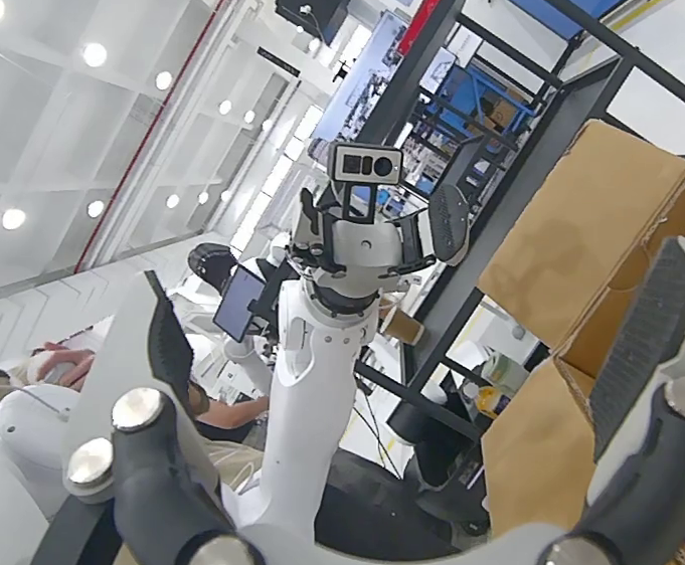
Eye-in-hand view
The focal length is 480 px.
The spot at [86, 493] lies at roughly 0.08 meters from the camera.
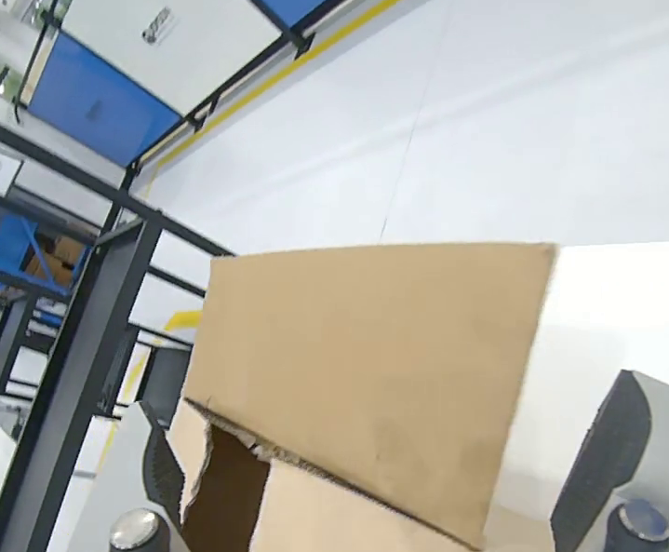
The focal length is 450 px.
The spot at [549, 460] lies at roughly 0.28 meters from the camera.
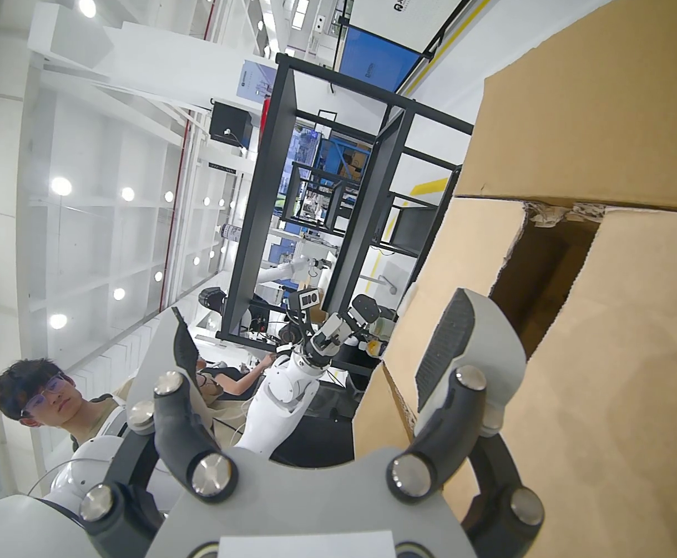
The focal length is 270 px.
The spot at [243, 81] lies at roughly 2.89 meters from the camera.
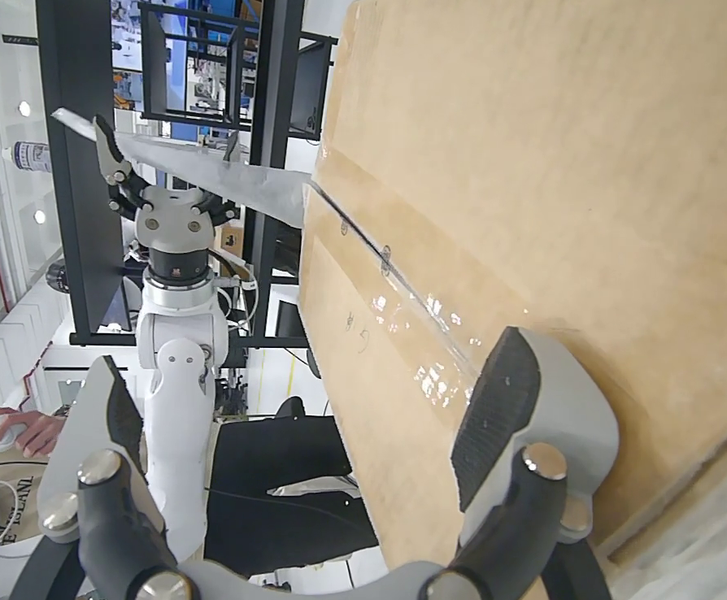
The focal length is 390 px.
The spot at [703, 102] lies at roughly 0.08 meters from the camera.
